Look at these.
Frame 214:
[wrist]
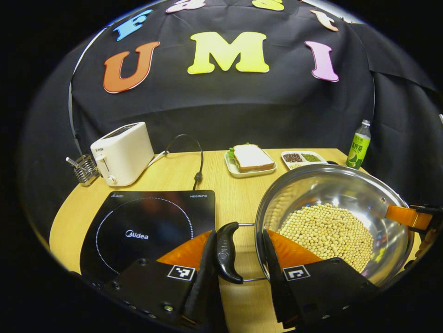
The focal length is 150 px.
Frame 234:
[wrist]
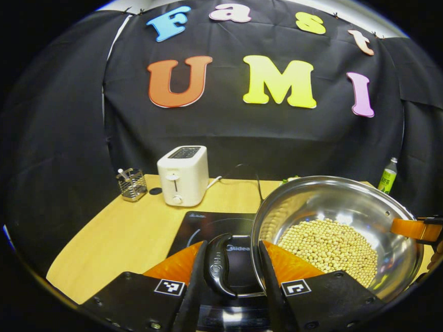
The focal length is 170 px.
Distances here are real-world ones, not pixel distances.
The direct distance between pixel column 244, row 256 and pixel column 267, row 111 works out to 661 mm.
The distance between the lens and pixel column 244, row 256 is 251 mm.
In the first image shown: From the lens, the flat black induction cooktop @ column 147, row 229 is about 204 mm away.
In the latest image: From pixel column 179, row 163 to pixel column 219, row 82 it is 490 mm.
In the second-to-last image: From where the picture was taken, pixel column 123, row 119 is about 567 mm away.
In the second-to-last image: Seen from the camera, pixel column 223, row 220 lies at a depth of 272 mm.
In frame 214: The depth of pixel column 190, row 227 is 210 mm.
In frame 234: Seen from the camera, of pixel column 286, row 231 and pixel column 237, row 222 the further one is pixel column 237, row 222.
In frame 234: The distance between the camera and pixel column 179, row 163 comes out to 438 mm.
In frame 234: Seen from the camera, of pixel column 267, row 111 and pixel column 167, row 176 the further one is pixel column 267, row 111.
